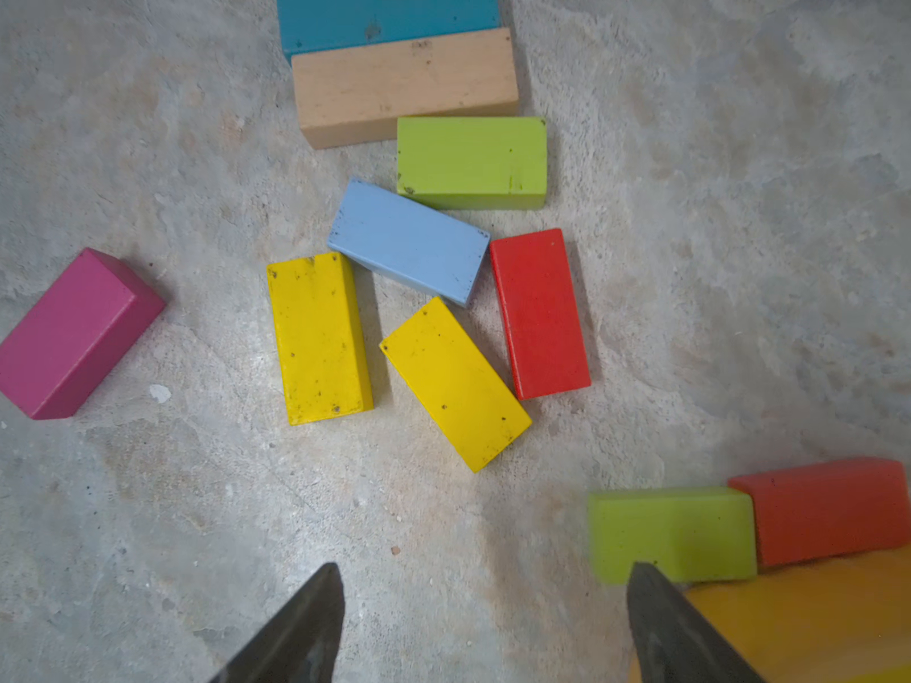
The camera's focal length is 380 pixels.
* **the lime-green block @ (472,162) observed depth:** 15.6 cm.
* **the pink block @ (62,349) observed depth:** 15.1 cm.
* **the yellow building block @ (836,620) observed depth:** 11.2 cm.
* **lateral correction for the pink block @ (62,349):** Left 16.8 cm.
* **the yellow building block @ (836,620) horizontal side vs hand:** Right.
* **in-plane offset from the gripper's centerline to the lime-green block @ (472,162):** Left 0.7 cm, then up 8.5 cm.
* **the pink block @ (62,349) vertical misalignment, end effector frame:** Up 2.4 cm.
